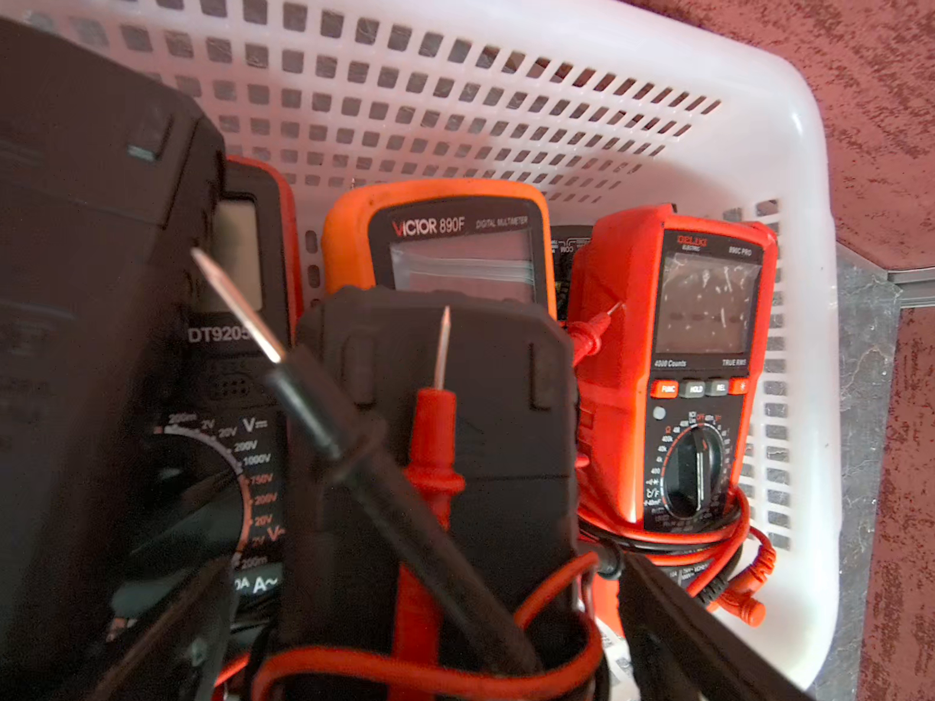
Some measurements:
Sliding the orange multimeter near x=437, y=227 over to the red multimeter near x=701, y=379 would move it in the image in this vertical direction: down.
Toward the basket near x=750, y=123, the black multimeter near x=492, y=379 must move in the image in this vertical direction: up.
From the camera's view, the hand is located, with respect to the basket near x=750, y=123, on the left.
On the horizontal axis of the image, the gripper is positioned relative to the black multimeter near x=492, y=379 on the left.
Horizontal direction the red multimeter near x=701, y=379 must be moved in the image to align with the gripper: left.
